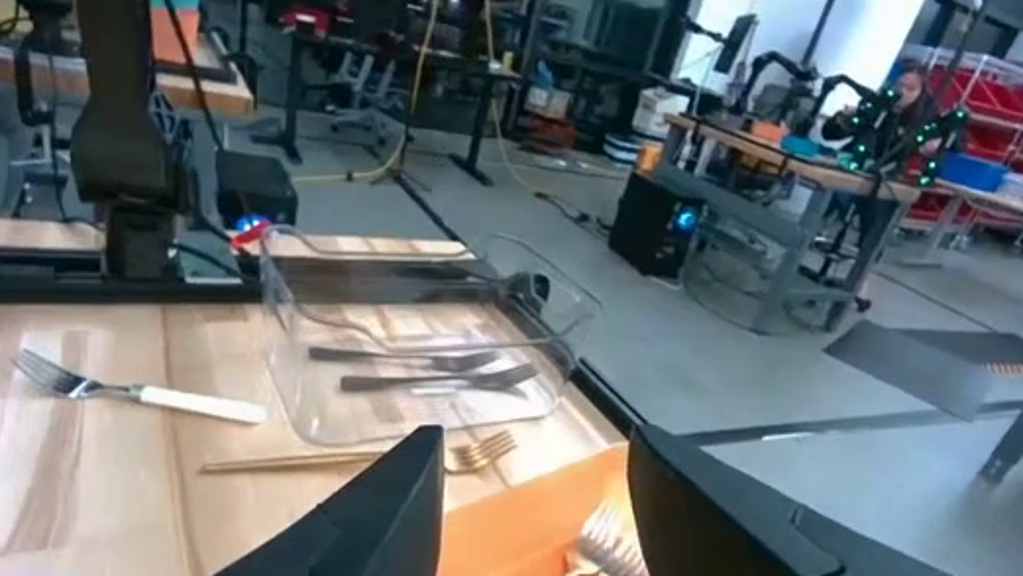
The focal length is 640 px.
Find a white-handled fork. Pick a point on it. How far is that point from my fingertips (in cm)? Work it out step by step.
Where the fingertips would meet: pixel (553, 456), depth ≈ 10.9 cm
White-handled fork: pixel (142, 390), depth ≈ 45.5 cm
Ahead = object depth − fingertip depth = 45.5 − 10.9 = 34.6 cm
Right of the fingertips ≈ -26.1 cm
Down from the fingertips ≈ 1.2 cm
Straight-line distance = √(ahead² + right² + down²) = √(34.6² + (-26.1)² + 1.2²) = 43.4 cm
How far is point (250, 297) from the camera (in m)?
0.607
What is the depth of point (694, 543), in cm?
8.5
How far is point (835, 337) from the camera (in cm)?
345.4
